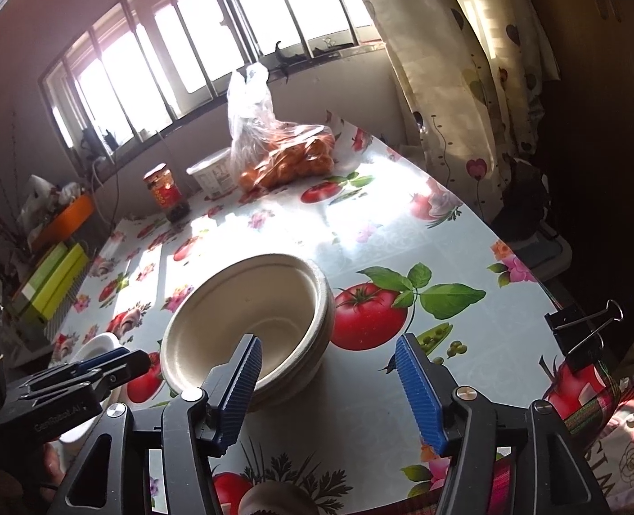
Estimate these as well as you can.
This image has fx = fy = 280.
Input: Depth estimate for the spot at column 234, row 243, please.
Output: 39.4 cm.
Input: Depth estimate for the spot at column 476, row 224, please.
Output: 23.6 cm.
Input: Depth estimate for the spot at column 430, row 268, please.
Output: 22.9 cm.
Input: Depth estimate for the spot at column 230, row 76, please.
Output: 66.3 cm.
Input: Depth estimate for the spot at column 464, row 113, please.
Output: 40.4 cm.
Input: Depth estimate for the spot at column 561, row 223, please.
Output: 57.8 cm.
